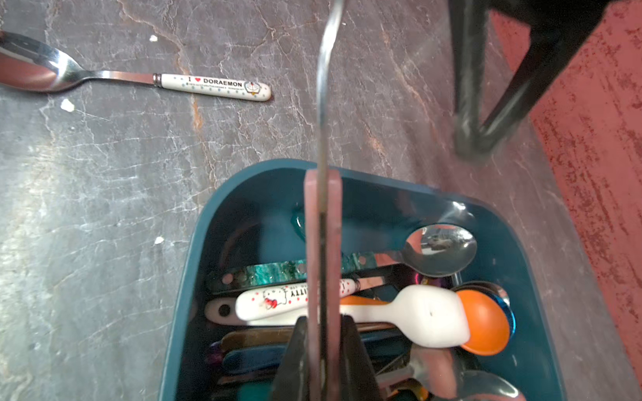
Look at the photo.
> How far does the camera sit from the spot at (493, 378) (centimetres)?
19.1 centimetres.
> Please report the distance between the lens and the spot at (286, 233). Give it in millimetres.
198 millimetres.
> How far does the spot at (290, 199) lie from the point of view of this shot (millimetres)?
182 millimetres.
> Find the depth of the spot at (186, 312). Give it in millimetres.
106 millimetres.
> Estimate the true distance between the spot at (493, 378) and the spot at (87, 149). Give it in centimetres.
30.9 centimetres.
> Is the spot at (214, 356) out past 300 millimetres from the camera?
No.
